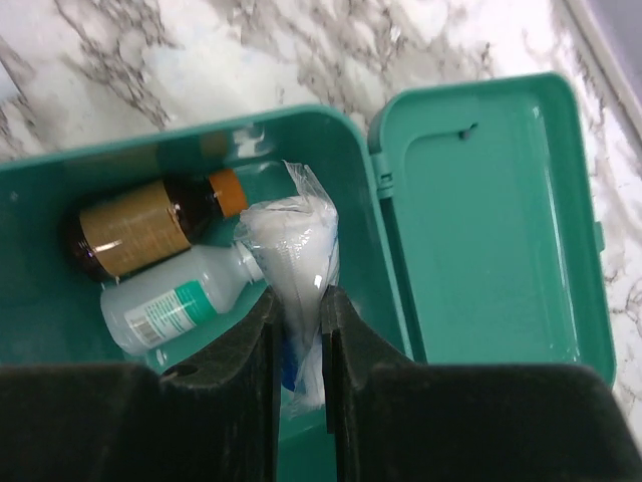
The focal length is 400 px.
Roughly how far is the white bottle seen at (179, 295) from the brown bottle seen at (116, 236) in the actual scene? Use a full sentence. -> The estimated distance from the brown bottle seen at (116, 236) to the white bottle seen at (179, 295) is 1.8 inches.
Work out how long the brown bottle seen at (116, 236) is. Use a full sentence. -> In real life, the brown bottle seen at (116, 236) is about 3.9 inches long.
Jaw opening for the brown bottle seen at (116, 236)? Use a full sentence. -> For the brown bottle seen at (116, 236), the width is 1.7 inches.
